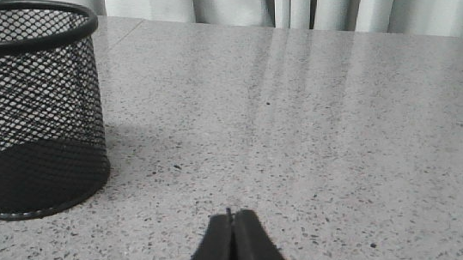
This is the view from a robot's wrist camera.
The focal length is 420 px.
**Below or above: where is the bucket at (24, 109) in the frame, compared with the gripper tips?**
above

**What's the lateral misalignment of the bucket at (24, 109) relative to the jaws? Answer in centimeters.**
left 9.9

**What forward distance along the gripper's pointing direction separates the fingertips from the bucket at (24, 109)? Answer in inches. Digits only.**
3.8

